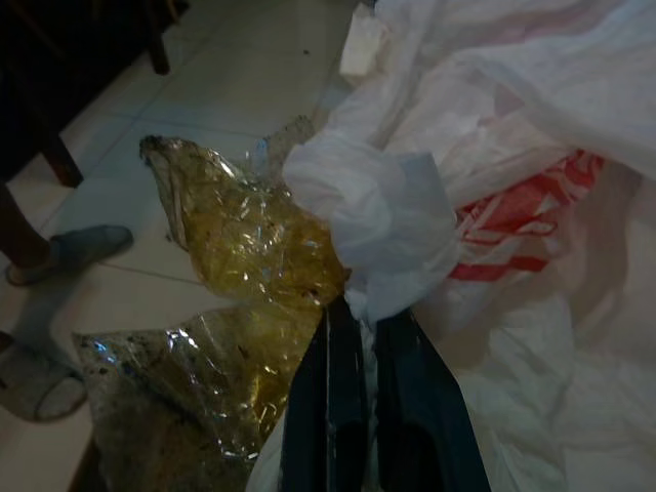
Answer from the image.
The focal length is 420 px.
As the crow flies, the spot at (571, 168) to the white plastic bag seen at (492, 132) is 0.020 metres.
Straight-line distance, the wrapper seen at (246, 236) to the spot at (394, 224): 0.052 metres.
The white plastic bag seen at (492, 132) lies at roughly 0.103 metres from the camera.
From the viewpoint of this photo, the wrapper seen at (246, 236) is 0.116 metres away.
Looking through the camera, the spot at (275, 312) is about 0.109 metres away.
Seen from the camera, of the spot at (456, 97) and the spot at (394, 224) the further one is the spot at (456, 97).
